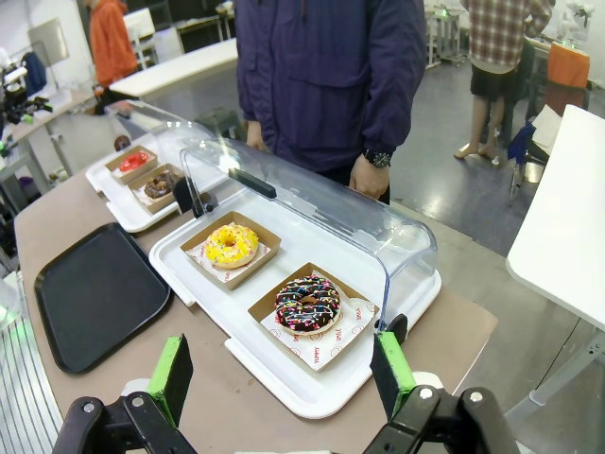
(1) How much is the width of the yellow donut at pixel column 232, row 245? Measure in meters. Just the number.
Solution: 0.095
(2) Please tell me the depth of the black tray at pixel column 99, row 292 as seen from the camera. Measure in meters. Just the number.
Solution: 0.576
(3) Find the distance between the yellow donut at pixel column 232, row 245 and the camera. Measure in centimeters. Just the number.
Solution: 60.3
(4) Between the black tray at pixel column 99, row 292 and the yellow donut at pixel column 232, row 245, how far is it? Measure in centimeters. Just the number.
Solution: 28.5
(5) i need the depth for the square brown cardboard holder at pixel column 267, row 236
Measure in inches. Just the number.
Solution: 23.8
